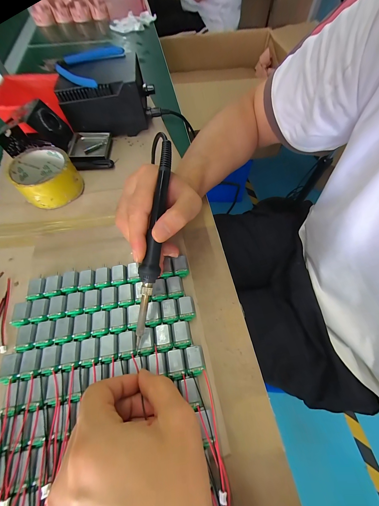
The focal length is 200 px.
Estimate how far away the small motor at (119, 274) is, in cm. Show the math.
Edge pixels: (118, 265), (118, 285)
Actual size ~ 2.6 cm
Apparent size = 285 - 265 = 20 px
Depth = focal length * actual size / apparent size = 200 * 2.6 / 20 = 26.0 cm
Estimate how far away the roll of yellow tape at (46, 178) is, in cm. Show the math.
Edge pixels: (26, 149), (64, 206)
Actual size ~ 10.4 cm
Apparent size = sqrt((64 - 26)**2 + (206 - 149)**2) = 69 px
Depth = focal length * actual size / apparent size = 200 * 10.4 / 69 = 30.1 cm
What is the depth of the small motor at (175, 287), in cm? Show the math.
Edge pixels: (173, 276), (176, 298)
Actual size ~ 2.8 cm
Apparent size = sqrt((176 - 173)**2 + (298 - 276)**2) = 22 px
Depth = focal length * actual size / apparent size = 200 * 2.8 / 22 = 25.5 cm
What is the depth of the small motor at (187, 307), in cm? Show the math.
Edge pixels: (186, 296), (186, 321)
Actual size ~ 2.9 cm
Apparent size = 321 - 296 = 25 px
Depth = focal length * actual size / apparent size = 200 * 2.9 / 25 = 23.2 cm
